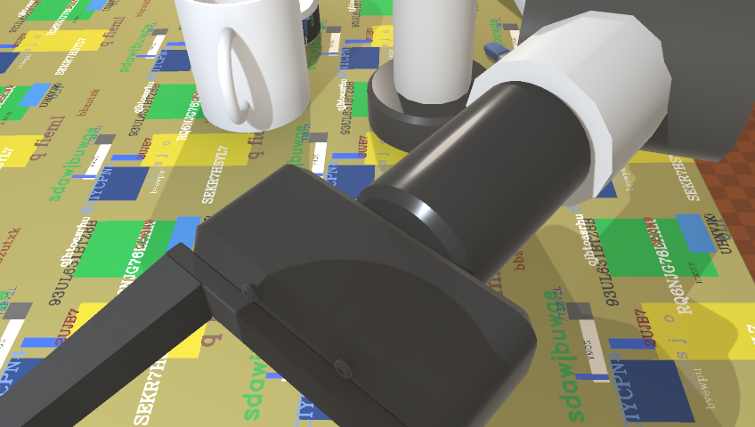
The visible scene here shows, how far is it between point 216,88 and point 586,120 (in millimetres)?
354

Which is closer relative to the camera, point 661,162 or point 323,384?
point 323,384

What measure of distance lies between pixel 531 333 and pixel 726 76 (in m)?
0.128

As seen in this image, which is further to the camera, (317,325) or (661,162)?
(661,162)

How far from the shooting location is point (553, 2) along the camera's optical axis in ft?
0.788

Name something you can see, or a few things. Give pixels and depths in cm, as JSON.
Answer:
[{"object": "plug", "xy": [496, 51], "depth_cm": 59.2}]

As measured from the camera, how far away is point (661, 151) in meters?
0.267

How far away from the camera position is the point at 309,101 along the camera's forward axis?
0.558 m

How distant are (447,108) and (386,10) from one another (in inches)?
8.97

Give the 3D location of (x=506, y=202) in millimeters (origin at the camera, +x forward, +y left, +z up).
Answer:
(192, -37, 3)

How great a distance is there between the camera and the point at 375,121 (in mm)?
509

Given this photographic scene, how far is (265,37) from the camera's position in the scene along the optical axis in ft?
1.575

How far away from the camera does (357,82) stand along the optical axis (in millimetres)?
578

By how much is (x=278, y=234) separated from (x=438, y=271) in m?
0.045

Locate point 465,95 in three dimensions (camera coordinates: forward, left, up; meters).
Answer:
(0.498, -0.065, 0.088)

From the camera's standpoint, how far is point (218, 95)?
511 millimetres

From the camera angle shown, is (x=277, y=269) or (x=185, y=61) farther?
(x=185, y=61)

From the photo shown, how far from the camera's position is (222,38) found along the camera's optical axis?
17.86 inches
